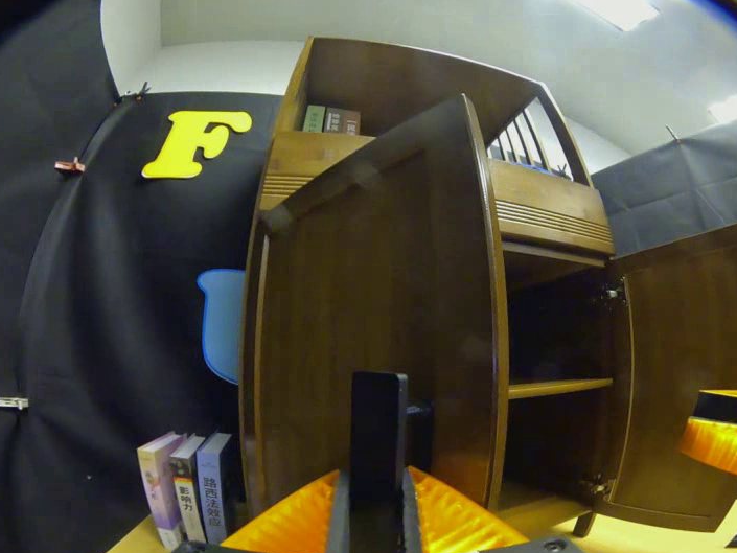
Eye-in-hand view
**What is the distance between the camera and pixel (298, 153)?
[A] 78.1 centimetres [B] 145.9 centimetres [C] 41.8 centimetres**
[C]

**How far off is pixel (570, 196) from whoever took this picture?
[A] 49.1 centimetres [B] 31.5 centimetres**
[A]

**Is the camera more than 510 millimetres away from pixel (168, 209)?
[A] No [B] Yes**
[B]

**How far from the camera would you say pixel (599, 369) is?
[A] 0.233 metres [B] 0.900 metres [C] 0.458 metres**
[C]

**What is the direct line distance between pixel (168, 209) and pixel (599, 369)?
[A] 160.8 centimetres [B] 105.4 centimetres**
[B]

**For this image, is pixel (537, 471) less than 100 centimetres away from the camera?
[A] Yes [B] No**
[A]

